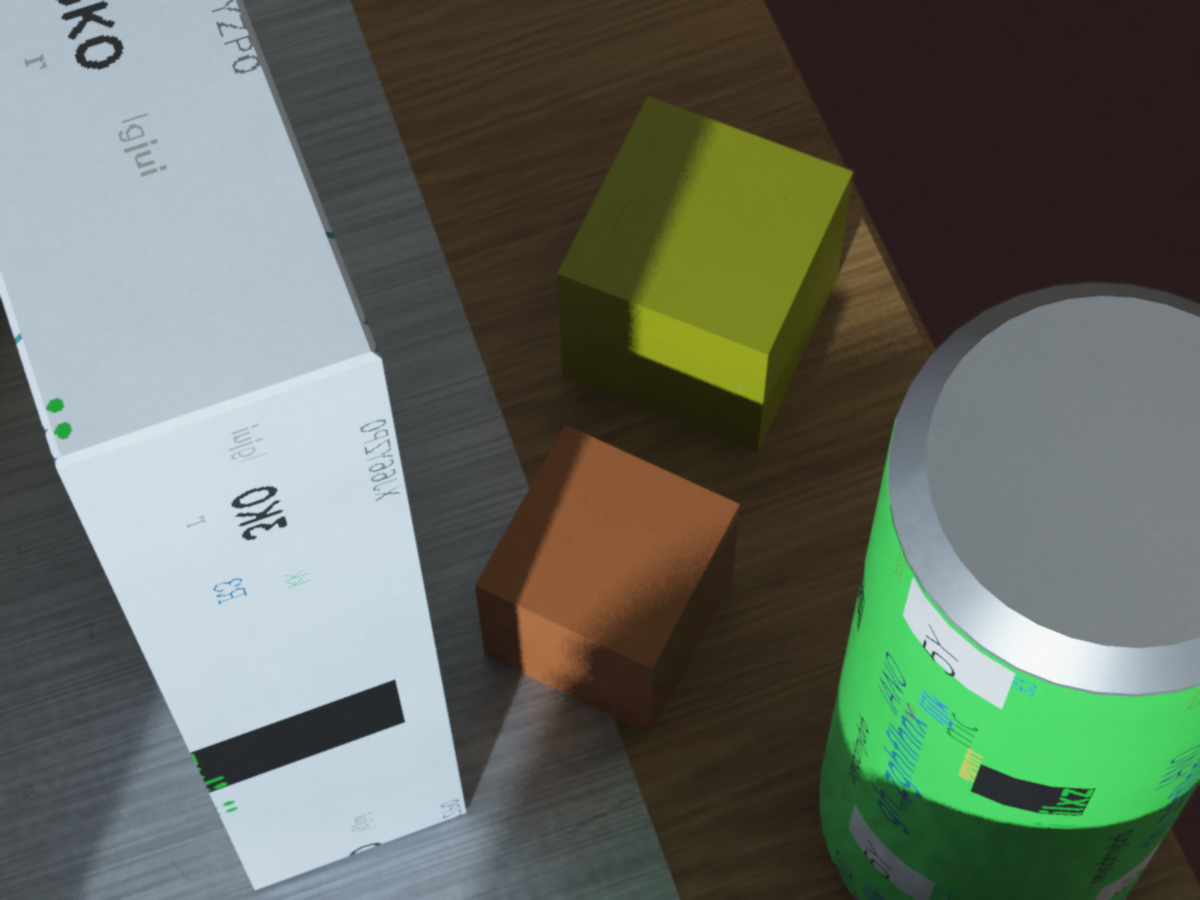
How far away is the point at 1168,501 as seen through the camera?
30.7cm

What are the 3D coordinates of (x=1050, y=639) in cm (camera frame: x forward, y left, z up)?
(30.1, -5.1, -2.1)

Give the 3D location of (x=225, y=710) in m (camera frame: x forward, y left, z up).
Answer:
(0.354, 0.050, -0.035)

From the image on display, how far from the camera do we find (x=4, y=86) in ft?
0.97

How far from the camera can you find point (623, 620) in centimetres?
41.2

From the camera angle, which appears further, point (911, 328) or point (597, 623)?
point (911, 328)

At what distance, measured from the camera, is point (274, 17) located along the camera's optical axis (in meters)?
0.50

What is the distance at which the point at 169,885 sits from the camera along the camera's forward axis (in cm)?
42.7

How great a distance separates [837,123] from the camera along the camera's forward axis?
1489mm

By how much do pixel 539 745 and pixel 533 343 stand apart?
0.07 m

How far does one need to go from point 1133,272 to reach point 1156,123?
0.10 m

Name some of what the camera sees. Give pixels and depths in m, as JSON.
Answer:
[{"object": "box", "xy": [221, 419], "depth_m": 0.282}]

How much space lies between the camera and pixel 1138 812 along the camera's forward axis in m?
0.35

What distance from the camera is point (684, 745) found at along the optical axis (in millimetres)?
436

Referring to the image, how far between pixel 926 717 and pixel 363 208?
183mm

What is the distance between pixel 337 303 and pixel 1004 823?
0.404 feet

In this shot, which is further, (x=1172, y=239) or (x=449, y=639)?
(x=1172, y=239)

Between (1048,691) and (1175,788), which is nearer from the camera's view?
(1048,691)
